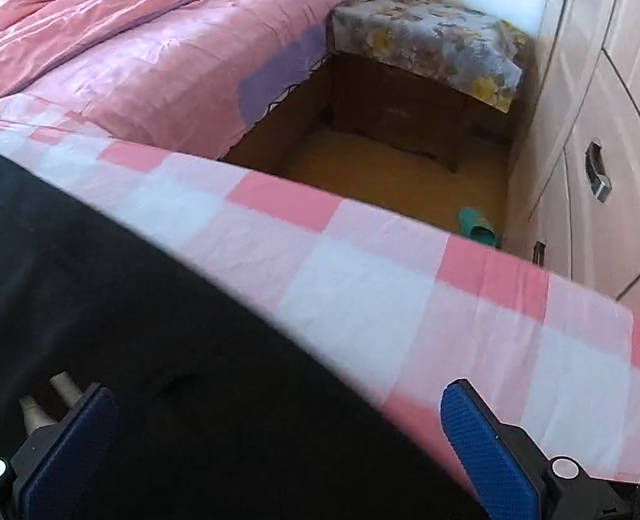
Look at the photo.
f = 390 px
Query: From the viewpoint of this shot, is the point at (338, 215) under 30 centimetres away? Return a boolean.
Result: True
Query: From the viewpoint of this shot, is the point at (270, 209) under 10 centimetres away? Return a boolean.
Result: False
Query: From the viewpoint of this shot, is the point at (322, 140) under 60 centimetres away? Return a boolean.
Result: False
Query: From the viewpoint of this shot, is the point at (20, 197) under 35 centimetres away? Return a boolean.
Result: True
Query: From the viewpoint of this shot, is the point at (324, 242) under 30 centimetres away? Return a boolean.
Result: True
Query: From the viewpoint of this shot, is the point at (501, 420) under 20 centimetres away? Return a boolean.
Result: True
